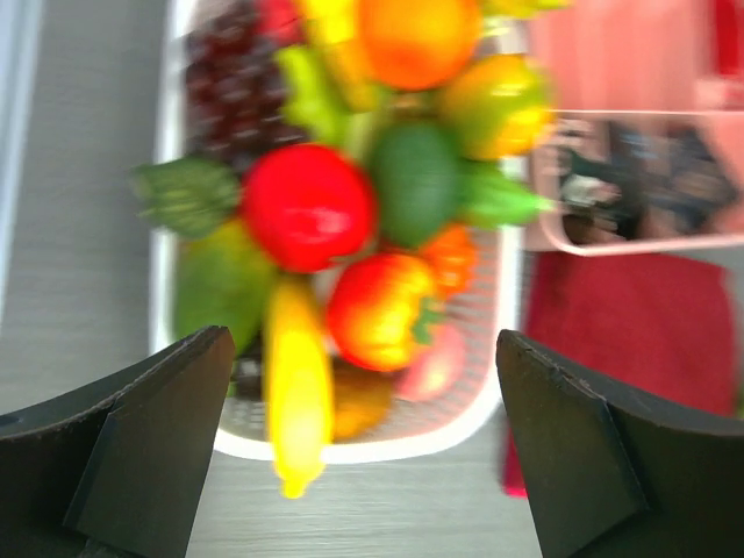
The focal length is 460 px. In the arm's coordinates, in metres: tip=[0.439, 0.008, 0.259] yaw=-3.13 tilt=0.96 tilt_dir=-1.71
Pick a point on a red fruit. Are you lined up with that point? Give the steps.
Red fruit: pixel (308, 208)
Going straight down, the gripper lands at: (315, 324)
Error right in the picture ≈ -0.009 m
Error up in the picture ≈ 0.064 m
Picture right, in the arm's axes = (cos(yaw), sin(yaw)) = (cos(-3.13), sin(-3.13)) = (-1.000, -0.012)
Picture up, in the arm's axes = (-sin(yaw), cos(yaw)) = (0.012, -1.000)
Move = error right × picture right + error up × picture up = -0.009 × (-1.000, -0.012) + 0.064 × (0.012, -1.000) = (0.010, -0.064) m
New position = tip + move = (0.439, 0.008) + (0.010, -0.064) = (0.449, -0.056) m
Distance to move = √(0.010² + (-0.064)²) = 0.065 m
Lined up (within 0.02 m)? 0.065 ≥ 0.02, so no
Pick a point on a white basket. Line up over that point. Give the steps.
White basket: pixel (416, 429)
Going straight down, the gripper lands at: (315, 324)
Error right in the picture ≈ 0.074 m
Error up in the picture ≈ -0.076 m
Picture right, in the arm's axes = (cos(yaw), sin(yaw)) = (cos(-3.13), sin(-3.13)) = (-1.000, -0.012)
Picture up, in the arm's axes = (-sin(yaw), cos(yaw)) = (0.012, -1.000)
Move = error right × picture right + error up × picture up = 0.074 × (-1.000, -0.012) + (-0.076) × (0.012, -1.000) = (-0.075, 0.075) m
New position = tip + move = (0.439, 0.008) + (-0.075, 0.075) = (0.364, 0.083) m
Distance to move = √((-0.075)² + 0.075²) = 0.106 m
Lined up before moving (within 0.02 m)? 0.106 ≥ 0.02, so no
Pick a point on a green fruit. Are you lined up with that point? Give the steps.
Green fruit: pixel (414, 163)
Going straight down, the gripper lands at: (315, 324)
Error right in the picture ≈ 0.053 m
Error up in the picture ≈ 0.095 m
Picture right, in the arm's axes = (cos(yaw), sin(yaw)) = (cos(-3.13), sin(-3.13)) = (-1.000, -0.012)
Picture up, in the arm's axes = (-sin(yaw), cos(yaw)) = (0.012, -1.000)
Move = error right × picture right + error up × picture up = 0.053 × (-1.000, -0.012) + 0.095 × (0.012, -1.000) = (-0.052, -0.096) m
New position = tip + move = (0.439, 0.008) + (-0.052, -0.096) = (0.387, -0.088) m
Distance to move = √((-0.052)² + (-0.096)²) = 0.109 m
Lined up (within 0.02 m)? 0.109 ≥ 0.02, so no
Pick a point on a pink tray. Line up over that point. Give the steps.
Pink tray: pixel (634, 63)
Going straight down, the gripper lands at: (315, 324)
Error right in the picture ≈ 0.303 m
Error up in the picture ≈ 0.242 m
Picture right, in the arm's axes = (cos(yaw), sin(yaw)) = (cos(-3.13), sin(-3.13)) = (-1.000, -0.012)
Picture up, in the arm's axes = (-sin(yaw), cos(yaw)) = (0.012, -1.000)
Move = error right × picture right + error up × picture up = 0.303 × (-1.000, -0.012) + 0.242 × (0.012, -1.000) = (-0.300, -0.246) m
New position = tip + move = (0.439, 0.008) + (-0.300, -0.246) = (0.139, -0.238) m
Distance to move = √((-0.300)² + (-0.246)²) = 0.388 m
Lined up before moving (within 0.02 m)? 0.388 ≥ 0.02, so no
